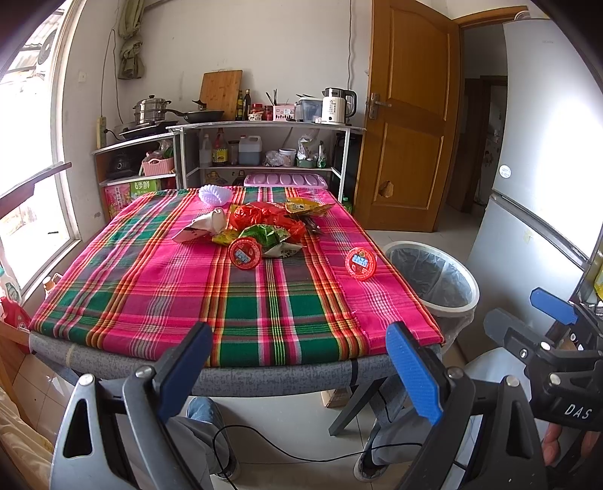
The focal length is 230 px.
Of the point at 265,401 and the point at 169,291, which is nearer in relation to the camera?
the point at 169,291

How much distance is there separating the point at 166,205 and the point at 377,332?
1.840 ft

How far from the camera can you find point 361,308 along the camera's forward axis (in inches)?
10.79

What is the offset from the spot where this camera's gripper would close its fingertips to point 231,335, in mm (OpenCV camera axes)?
(-68, 43, 89)

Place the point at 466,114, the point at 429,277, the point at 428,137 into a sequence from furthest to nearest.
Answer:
the point at 466,114
the point at 428,137
the point at 429,277

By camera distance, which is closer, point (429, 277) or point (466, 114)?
point (429, 277)

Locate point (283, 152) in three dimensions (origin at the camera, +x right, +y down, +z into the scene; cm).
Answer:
(-10.7, -75.4, 152.2)

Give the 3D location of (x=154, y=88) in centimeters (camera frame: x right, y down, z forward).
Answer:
(-115.4, -137.0, 120.8)

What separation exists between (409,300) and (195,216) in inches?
17.46

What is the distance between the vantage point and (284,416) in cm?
56.5

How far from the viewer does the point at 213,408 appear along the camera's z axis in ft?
1.71

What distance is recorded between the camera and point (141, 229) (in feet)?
1.34

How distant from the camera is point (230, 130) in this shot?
1.45 metres

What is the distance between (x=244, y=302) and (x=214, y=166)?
153.1cm

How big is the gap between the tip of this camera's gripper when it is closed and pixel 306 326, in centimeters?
11.8

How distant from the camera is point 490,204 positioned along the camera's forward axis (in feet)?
2.04

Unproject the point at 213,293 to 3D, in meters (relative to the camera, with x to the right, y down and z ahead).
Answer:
(-0.106, 0.043, 0.276)

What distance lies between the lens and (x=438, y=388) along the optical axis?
0.06 meters

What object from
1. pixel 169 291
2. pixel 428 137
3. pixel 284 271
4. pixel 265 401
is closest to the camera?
pixel 169 291

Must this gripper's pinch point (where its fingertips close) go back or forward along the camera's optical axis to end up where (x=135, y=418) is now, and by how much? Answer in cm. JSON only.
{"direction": "back", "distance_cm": 8.8}

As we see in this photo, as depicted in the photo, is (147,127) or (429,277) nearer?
(429,277)

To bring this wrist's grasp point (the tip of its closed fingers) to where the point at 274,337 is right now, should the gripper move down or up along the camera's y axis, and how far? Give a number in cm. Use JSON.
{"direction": "down", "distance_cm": 4.4}

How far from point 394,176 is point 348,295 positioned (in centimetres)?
145.8

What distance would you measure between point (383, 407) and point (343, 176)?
4.222 feet

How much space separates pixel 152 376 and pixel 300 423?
655 mm

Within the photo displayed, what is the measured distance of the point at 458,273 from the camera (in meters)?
0.46

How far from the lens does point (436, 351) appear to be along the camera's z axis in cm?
22.7
